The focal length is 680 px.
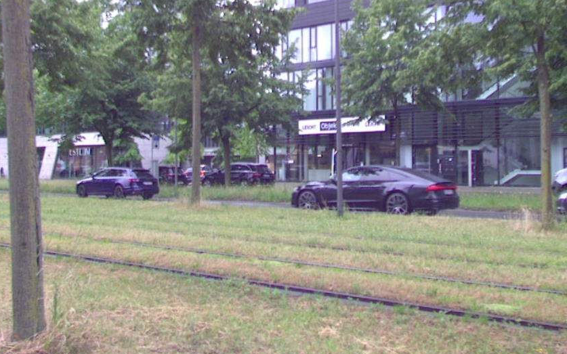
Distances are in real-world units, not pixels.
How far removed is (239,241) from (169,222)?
4.70 m

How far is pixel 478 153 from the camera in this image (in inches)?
1608

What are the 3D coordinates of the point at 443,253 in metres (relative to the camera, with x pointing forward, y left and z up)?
(10.20, -2.37, -1.10)

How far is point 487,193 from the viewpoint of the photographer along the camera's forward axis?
57.0 ft

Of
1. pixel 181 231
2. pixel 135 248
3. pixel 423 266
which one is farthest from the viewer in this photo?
pixel 181 231

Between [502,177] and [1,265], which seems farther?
[502,177]

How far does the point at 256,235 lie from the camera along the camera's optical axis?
1295 cm

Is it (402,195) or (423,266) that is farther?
(402,195)

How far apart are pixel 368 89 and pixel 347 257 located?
19.2 m

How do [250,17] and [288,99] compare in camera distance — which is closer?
[250,17]

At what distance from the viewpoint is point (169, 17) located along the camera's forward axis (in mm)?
21162

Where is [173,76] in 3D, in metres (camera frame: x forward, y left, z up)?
(30.81, 5.08, 4.50)

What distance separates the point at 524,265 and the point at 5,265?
7072 millimetres

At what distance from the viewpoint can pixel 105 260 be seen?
9.63 metres

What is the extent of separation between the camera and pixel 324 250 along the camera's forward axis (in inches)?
415

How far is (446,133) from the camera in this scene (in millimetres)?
41451

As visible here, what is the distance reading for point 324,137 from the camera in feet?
152

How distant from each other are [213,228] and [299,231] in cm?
188

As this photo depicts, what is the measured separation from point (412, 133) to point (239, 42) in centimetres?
2279

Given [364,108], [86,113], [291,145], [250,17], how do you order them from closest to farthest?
1. [250,17]
2. [364,108]
3. [86,113]
4. [291,145]

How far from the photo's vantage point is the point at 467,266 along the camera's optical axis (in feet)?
28.6

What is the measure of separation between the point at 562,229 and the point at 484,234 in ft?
4.67

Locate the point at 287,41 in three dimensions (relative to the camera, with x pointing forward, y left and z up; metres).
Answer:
(21.54, -0.11, 4.23)
